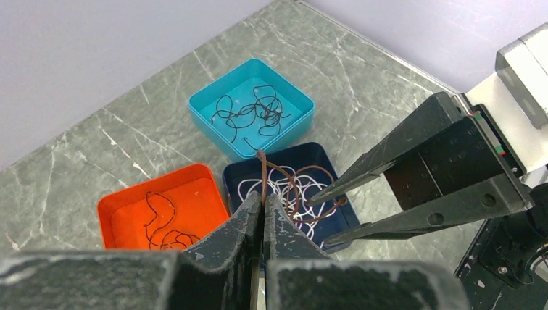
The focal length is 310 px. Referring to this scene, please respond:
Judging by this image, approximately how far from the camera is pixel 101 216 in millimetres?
484

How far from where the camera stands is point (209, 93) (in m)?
0.634

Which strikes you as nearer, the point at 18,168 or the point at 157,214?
the point at 157,214

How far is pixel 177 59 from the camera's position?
28.81 inches

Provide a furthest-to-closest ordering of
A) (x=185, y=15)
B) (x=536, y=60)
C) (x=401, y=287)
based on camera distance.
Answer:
1. (x=185, y=15)
2. (x=536, y=60)
3. (x=401, y=287)

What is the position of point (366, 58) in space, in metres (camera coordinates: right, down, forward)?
(0.225, -0.235, 0.761)

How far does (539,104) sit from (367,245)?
420 mm

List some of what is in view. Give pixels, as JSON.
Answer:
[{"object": "brown cable", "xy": [264, 175]}]

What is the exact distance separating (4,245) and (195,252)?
60.7 centimetres

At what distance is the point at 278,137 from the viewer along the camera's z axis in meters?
0.566

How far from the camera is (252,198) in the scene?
13.2cm

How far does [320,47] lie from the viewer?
2.535 ft

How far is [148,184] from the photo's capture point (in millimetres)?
512

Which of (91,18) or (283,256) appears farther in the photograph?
(91,18)

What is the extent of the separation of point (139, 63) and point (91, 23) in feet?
0.423

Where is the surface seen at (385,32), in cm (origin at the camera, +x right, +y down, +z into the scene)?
(28.6, -31.4, 80.3)

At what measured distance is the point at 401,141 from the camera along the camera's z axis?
204 millimetres

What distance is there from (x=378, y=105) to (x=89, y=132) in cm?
60.0
